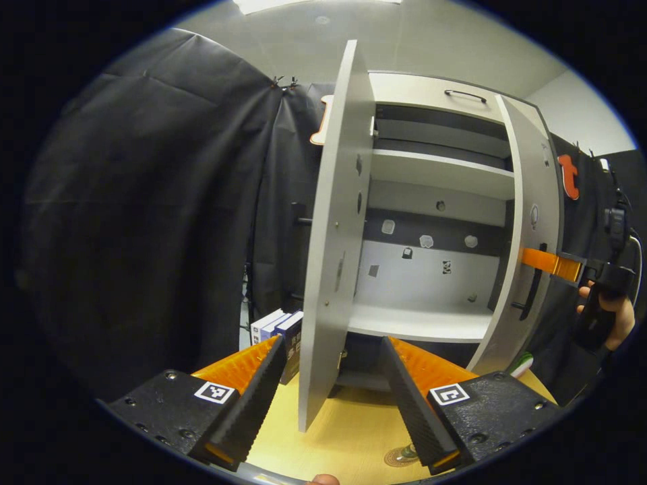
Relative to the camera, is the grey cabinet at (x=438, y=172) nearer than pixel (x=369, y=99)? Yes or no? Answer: no
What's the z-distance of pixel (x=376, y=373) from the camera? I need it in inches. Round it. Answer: around 19 inches
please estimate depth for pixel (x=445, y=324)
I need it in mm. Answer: around 440 millimetres
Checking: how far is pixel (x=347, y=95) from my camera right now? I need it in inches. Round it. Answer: around 7 inches
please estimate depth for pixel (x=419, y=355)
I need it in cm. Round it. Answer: around 10 centimetres
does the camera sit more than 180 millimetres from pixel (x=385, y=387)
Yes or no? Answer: yes
